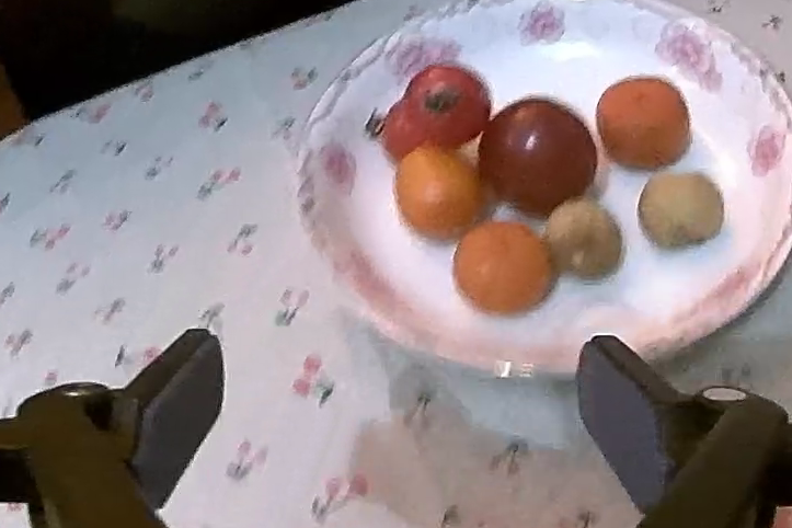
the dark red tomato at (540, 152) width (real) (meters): 0.039
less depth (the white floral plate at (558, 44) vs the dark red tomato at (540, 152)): dark red tomato
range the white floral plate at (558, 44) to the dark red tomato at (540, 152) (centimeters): 8.6
